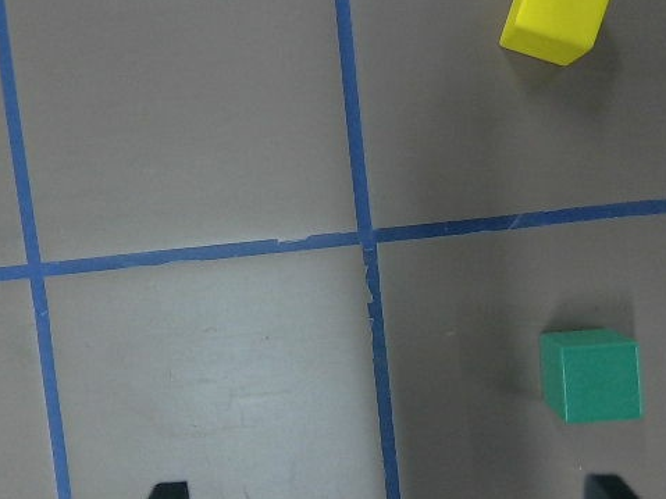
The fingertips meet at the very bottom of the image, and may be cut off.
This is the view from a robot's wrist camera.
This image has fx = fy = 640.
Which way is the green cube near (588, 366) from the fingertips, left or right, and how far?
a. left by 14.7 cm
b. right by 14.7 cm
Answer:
b.
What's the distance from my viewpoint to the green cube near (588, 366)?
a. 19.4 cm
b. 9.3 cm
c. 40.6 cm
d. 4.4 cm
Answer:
c.
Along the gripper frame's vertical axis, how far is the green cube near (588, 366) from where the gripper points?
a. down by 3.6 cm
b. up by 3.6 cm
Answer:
a.
